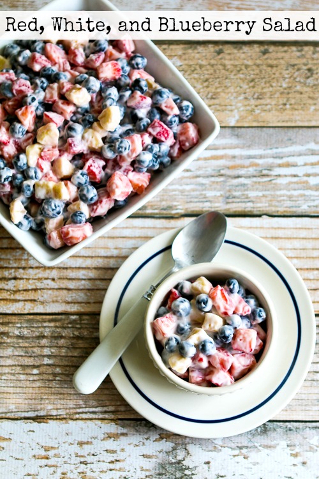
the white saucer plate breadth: 16 centimeters.
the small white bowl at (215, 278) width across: 10 centimeters.
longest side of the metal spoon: 17 centimeters.
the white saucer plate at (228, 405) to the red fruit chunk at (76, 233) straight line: 17 centimeters.
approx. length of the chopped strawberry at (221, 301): 2 centimeters.
